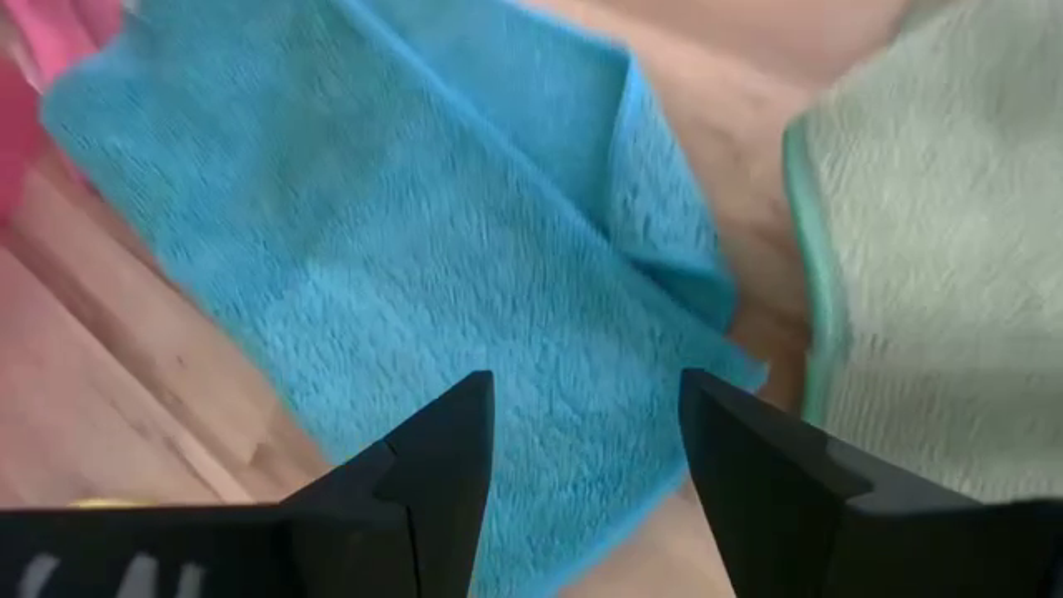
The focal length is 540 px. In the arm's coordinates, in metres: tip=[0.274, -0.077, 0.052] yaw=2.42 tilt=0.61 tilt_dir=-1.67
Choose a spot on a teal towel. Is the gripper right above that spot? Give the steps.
Teal towel: pixel (392, 173)
Where the gripper would land: (648, 386)
Offset right in the picture ≈ -0.091 m
Offset up in the picture ≈ 0.077 m
Picture right, in the arm's axes = (cos(yaw), sin(yaw)) = (cos(2.42), sin(2.42)) = (-0.751, 0.661)
Picture up, in the arm's axes = (-sin(yaw), cos(yaw)) = (-0.661, -0.751)
Move = offset right * picture right + offset up * picture up = -0.091 * (-0.751, 0.661) + 0.077 * (-0.661, -0.751) = (0.017, -0.118) m
Goal = tip + move = (0.274, -0.077) + (0.017, -0.118) = (0.291, -0.195) m
Length of the move = sqrt(0.017^2 + (-0.118)^2) = 0.119 m
Lined up (within 0.02 m)? 0.119 >= 0.02, so no
